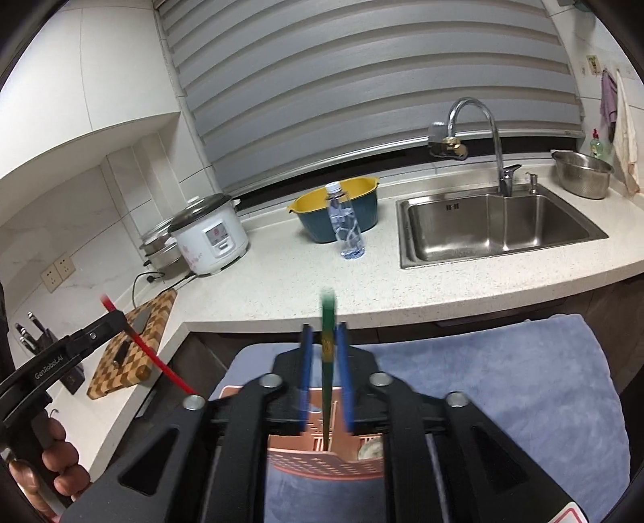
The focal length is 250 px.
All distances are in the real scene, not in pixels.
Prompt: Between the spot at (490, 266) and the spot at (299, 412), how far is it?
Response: 18.0 in

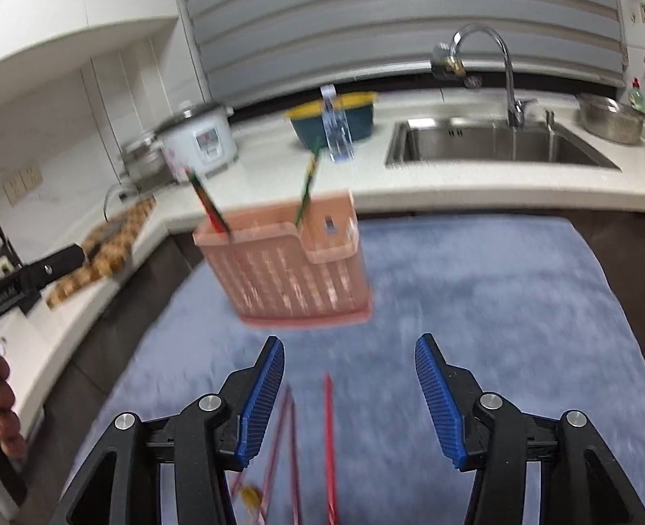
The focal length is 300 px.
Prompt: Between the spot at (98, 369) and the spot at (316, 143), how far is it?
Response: 30.2 in

